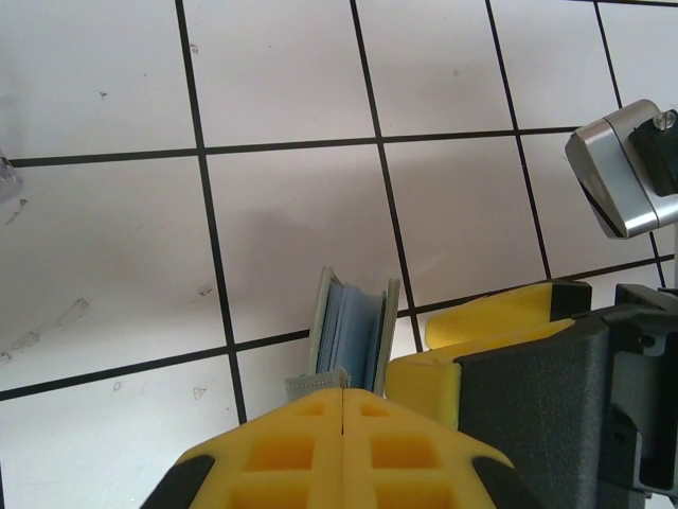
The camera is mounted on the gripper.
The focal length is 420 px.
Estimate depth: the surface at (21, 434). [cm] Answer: The camera is 17.3 cm from the surface at (21, 434).
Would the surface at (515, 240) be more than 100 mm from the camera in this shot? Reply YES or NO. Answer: YES
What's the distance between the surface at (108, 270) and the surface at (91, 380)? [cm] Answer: Somewhere around 4.9 cm.
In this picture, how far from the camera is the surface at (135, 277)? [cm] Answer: It's roughly 19.4 cm from the lens.
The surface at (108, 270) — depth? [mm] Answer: Maybe 191 mm.
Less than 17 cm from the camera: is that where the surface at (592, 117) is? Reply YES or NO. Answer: NO
